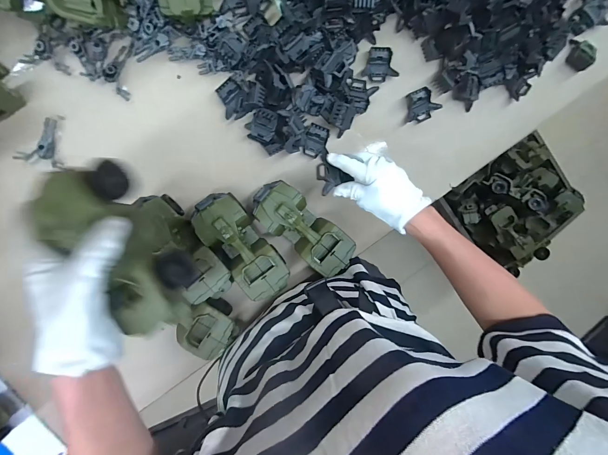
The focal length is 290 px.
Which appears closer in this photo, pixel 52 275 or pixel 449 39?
pixel 52 275

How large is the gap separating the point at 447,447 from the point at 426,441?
0.011 m

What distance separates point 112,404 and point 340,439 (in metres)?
0.235

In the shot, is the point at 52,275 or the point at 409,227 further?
the point at 409,227

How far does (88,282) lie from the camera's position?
0.857ft

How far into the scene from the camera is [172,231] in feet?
1.491

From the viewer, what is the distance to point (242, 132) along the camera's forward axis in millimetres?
510

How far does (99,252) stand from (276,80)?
0.350 metres

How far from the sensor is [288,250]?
52.4 centimetres

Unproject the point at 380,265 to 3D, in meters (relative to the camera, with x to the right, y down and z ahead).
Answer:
(0.363, 0.181, 1.367)

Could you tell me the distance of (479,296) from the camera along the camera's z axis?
367 millimetres

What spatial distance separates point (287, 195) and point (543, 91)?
58.1 cm

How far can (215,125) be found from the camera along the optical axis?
0.508m

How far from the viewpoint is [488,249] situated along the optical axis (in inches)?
39.00

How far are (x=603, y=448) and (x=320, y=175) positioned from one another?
37.0 cm

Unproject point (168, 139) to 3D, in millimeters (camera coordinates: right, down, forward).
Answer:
(-236, -154, 505)

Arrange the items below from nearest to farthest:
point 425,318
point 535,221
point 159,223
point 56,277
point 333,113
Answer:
point 56,277, point 159,223, point 333,113, point 535,221, point 425,318

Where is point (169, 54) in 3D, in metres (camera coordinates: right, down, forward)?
(-0.221, -0.286, 0.478)

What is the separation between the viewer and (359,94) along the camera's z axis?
1.707 ft

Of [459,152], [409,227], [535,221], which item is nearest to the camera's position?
[409,227]

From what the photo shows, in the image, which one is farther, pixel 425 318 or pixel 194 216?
pixel 425 318

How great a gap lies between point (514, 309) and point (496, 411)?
0.213 m

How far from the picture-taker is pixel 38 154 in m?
0.455
